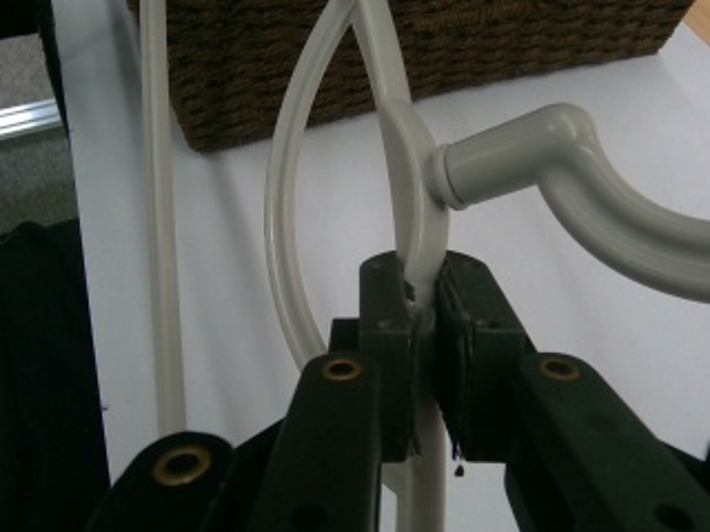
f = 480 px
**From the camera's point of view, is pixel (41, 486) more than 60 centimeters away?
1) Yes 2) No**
2)

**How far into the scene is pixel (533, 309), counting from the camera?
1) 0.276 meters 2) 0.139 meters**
1)

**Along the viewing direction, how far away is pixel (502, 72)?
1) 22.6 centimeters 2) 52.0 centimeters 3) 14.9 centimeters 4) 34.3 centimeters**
4)

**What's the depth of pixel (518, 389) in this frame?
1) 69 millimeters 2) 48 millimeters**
1)

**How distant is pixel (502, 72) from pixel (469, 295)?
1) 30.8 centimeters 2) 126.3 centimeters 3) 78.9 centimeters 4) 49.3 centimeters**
1)

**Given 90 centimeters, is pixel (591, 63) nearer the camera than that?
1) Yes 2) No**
1)

